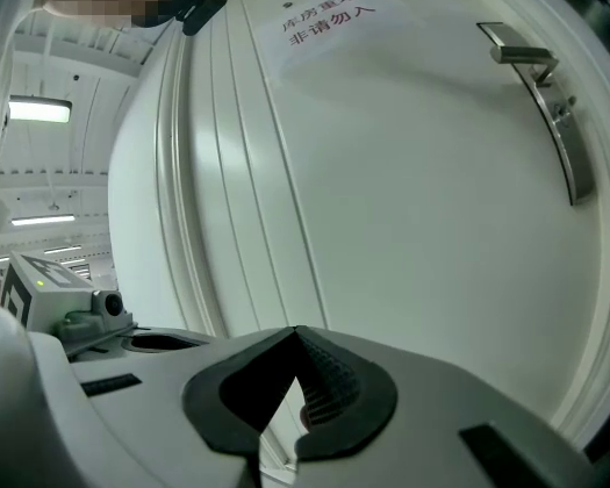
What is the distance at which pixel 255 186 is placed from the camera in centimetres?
31.7

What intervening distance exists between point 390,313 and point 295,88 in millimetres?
409

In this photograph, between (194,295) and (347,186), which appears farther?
(194,295)

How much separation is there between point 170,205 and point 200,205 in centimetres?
9.6

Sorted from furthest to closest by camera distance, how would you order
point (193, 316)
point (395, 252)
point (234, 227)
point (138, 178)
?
1. point (138, 178)
2. point (193, 316)
3. point (234, 227)
4. point (395, 252)

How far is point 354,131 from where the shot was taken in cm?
22.9

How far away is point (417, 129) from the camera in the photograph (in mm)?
192

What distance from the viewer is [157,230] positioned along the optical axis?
0.442m

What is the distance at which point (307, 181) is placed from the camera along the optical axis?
27.1 centimetres

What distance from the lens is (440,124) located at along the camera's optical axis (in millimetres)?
177

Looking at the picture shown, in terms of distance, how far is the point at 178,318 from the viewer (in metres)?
0.441

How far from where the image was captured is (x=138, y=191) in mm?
516

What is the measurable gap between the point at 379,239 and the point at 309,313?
0.169 metres

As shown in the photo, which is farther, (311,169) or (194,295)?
(194,295)

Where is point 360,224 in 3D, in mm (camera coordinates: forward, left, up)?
(244, -80, 27)

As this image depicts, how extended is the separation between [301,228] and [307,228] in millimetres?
10

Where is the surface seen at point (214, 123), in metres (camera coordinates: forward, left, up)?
(0.352, 0.222, 0.300)

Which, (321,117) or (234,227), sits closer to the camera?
(321,117)

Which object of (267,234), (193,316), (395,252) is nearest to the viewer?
(395,252)

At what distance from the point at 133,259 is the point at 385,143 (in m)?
1.008

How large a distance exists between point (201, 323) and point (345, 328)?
0.363 meters

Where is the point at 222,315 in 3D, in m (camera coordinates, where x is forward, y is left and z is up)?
(0.408, 0.212, -0.186)

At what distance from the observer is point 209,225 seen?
0.389 meters
